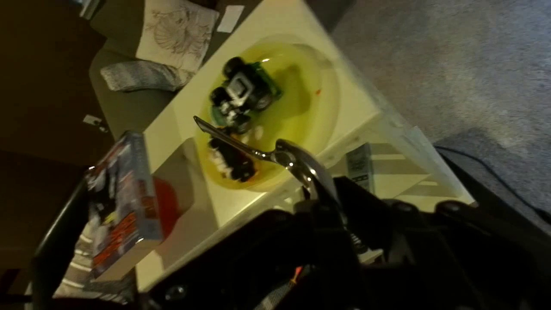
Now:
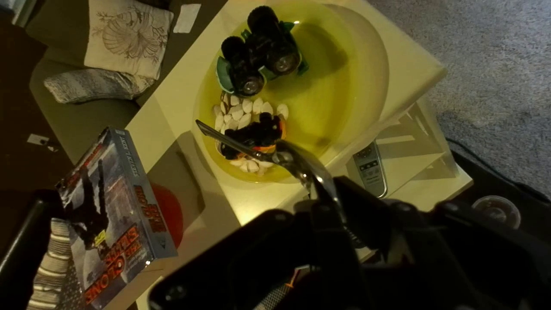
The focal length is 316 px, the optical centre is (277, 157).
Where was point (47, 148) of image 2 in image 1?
[99, 128]
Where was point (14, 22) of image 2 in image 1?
[82, 14]
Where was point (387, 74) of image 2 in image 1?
[335, 113]
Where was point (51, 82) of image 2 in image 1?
[106, 71]
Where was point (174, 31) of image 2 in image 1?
[218, 30]
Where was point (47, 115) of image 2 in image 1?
[101, 100]
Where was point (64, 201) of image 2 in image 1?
[90, 185]
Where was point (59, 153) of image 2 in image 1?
[108, 134]
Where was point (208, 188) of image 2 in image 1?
[198, 187]
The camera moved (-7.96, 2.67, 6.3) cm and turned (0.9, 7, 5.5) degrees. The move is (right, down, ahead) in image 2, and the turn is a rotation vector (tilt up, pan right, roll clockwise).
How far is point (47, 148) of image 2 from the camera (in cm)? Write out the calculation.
Same point in image 1: (99, 128)
Lens distortion: small
With the camera's turn undone = (99, 128) rotated by (-0.9, -7, -5.5) degrees = (42, 151)
Disparity in x = 42 - 47 = -5 px, too small to triangulate
Depth ≈ 232.0 cm
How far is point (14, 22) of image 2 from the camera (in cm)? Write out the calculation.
Same point in image 1: (82, 14)
Lens distortion: small
With the camera's turn undone = (82, 14) rotated by (-0.9, -7, -5.5) degrees = (11, 30)
Disparity in y = 30 - 22 = 8 px, too small to triangulate
Depth ≈ 179.0 cm
